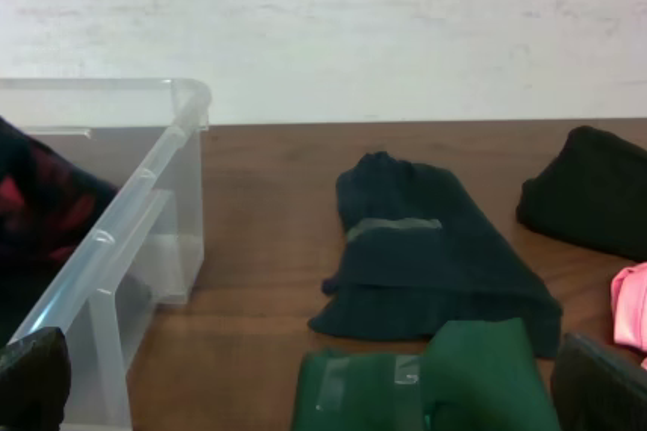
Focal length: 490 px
**Relative to the gripper, is the cloth near x=611, y=200 on the left? True or false?**
false

**fingertips to the cloth near x=611, y=200, forward component along the approach axis only? (in inches) A rough figure will do.**
11 inches.

